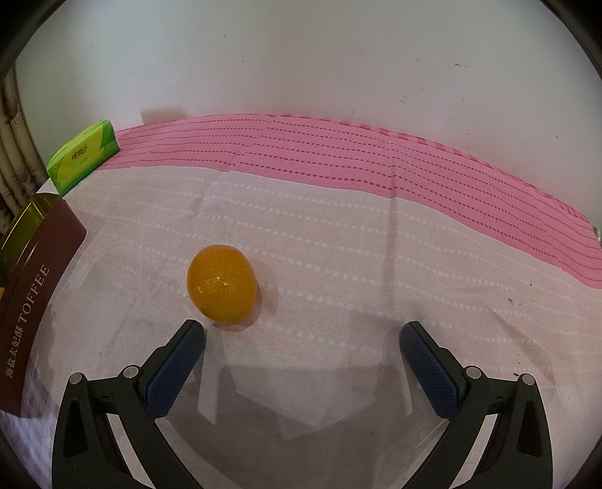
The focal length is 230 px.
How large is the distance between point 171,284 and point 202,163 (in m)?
0.14

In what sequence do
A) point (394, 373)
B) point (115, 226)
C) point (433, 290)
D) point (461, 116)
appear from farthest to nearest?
point (461, 116) > point (115, 226) > point (433, 290) > point (394, 373)

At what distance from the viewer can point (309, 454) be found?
0.07 metres

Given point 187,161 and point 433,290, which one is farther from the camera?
point 187,161

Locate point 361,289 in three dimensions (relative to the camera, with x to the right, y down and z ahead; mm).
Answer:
(34, 19, 126)

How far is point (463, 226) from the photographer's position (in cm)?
15.7

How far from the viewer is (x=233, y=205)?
0.548 feet

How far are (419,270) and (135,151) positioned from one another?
37.6cm

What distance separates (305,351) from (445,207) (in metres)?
0.16

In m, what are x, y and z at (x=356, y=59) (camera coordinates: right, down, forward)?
(0.066, -0.233, 0.197)

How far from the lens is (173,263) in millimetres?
136

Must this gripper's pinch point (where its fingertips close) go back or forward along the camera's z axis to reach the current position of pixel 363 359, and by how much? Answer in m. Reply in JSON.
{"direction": "back", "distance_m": 0.027}

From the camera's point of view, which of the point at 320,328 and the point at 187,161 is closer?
the point at 320,328

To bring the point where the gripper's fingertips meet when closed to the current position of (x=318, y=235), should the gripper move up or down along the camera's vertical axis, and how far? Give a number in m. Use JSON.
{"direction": "up", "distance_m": 0.049}

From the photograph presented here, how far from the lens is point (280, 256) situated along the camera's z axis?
140mm

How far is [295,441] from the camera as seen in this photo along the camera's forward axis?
0.260 feet

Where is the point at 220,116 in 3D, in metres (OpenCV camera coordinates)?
(-0.119, -0.203, 0.282)

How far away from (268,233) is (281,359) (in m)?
0.08

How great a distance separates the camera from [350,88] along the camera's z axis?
9.08 inches

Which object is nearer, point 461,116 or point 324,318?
point 324,318

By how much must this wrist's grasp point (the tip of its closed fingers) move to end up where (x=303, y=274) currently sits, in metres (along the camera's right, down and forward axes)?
(0.000, -0.025, 0.002)

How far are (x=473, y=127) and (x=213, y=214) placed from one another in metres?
0.33

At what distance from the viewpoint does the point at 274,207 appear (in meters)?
0.17

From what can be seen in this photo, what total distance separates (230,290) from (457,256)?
149 millimetres

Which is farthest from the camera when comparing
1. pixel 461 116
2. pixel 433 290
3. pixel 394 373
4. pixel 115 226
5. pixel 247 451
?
pixel 461 116

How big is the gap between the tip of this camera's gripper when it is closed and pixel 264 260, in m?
0.04

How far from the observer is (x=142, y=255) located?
0.14 metres
